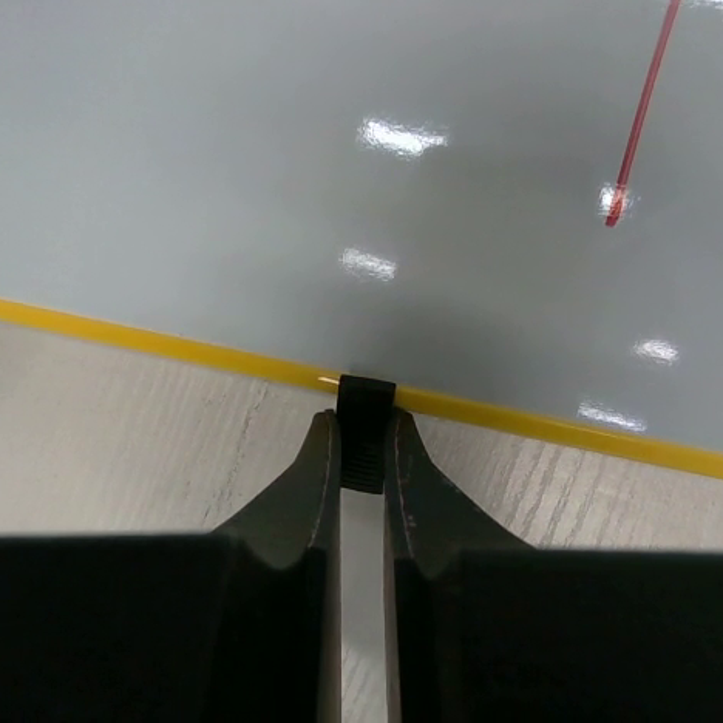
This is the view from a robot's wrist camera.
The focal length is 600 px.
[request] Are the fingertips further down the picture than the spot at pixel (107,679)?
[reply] no
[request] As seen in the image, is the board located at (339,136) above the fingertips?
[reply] yes
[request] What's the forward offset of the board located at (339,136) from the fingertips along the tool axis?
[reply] 8 centimeters
